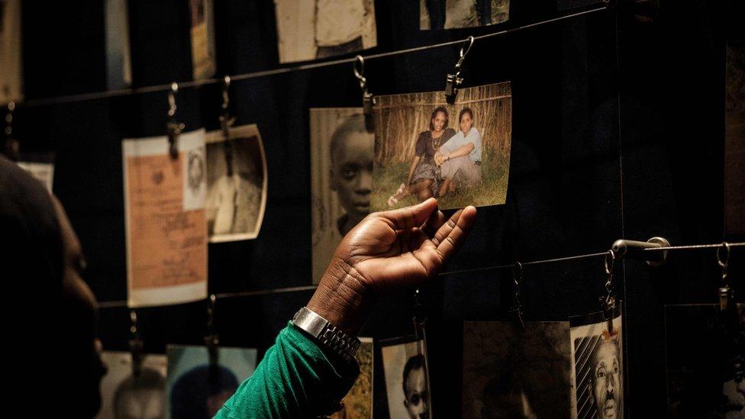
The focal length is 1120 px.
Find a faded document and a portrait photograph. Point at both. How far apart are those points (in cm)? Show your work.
Faded document: at (165, 220), depth ≈ 129.0 cm
Portrait photograph: at (337, 178), depth ≈ 114.0 cm
Gap in the image plane ≈ 20.7 cm
Depth gap = 129.0 - 114.0 = 15.0 cm
Total distance = sqrt(gap in the image plane^2 + depth gap^2) = sqrt(20.7^2 + 15.0^2) = 25.6 cm
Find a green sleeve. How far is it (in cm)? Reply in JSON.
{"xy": [292, 381], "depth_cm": 101.3}
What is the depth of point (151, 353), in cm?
131.7
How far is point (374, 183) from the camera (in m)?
1.10
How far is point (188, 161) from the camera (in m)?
1.27
